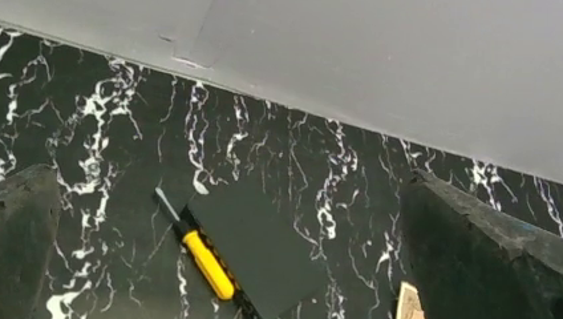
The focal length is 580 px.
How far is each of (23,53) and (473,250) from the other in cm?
70.5

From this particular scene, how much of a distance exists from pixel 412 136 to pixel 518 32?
0.760 feet

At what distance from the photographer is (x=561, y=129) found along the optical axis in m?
0.930

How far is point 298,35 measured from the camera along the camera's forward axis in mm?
770

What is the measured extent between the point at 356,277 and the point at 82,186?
350 mm

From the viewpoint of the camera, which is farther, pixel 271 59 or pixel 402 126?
pixel 402 126

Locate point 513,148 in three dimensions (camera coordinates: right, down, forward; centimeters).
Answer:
(37.4, -2.1, 96.2)

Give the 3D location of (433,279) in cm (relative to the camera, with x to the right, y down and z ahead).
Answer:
(3.3, 2.6, 13.3)

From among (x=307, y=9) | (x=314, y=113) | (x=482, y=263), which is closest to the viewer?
(x=482, y=263)

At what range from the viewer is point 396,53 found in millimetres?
799

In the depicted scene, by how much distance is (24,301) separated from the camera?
0.128 meters

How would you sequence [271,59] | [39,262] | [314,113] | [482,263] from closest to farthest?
[482,263]
[39,262]
[271,59]
[314,113]

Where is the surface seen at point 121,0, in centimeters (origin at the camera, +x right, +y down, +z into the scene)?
(-20.7, -20.5, 71.6)

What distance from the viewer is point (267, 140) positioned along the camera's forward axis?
2.611 feet

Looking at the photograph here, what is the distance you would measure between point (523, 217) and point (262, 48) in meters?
0.495

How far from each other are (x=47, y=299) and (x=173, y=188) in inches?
7.65

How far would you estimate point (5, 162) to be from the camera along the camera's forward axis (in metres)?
0.615

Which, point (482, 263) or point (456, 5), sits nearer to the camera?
point (482, 263)

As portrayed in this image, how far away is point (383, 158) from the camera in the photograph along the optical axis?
87.5 cm

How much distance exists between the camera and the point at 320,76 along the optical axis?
2.723 feet

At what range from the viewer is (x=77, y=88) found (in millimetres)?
706

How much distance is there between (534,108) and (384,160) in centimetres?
24.2

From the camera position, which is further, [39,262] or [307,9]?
[307,9]
